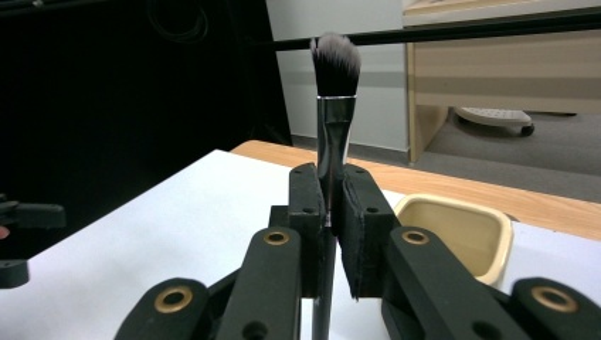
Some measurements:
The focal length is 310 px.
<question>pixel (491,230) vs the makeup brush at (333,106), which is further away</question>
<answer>pixel (491,230)</answer>
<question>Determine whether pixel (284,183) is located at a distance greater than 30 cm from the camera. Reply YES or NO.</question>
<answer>YES.</answer>
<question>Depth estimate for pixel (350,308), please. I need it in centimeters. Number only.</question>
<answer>30.0</answer>
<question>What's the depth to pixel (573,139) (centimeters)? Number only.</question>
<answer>151.2</answer>
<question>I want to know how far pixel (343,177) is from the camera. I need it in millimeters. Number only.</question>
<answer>96</answer>
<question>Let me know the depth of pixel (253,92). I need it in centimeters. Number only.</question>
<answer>161.5</answer>
